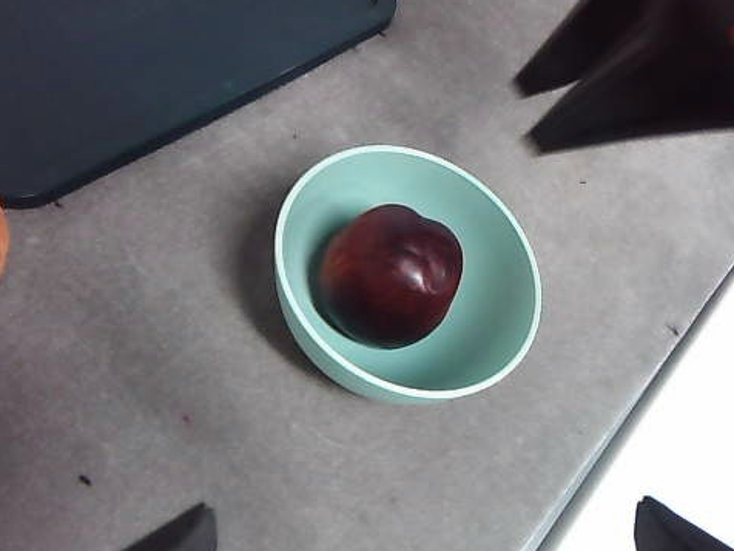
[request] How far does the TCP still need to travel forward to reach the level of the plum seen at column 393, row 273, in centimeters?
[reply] 18 centimeters forward.
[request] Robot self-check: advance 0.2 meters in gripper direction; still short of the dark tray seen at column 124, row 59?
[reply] yes
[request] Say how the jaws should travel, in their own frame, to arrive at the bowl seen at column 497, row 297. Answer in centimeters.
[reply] Move the gripper 3 centimeters right, 2 centimeters down and 22 centimeters forward.
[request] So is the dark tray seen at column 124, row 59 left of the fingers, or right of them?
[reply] Easy: left.
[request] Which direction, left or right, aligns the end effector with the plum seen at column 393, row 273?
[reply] The plum seen at column 393, row 273? left.
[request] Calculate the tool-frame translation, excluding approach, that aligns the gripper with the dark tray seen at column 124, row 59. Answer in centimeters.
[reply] It's 15 centimeters left and 8 centimeters up.
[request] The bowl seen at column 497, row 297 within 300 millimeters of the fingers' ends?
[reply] yes
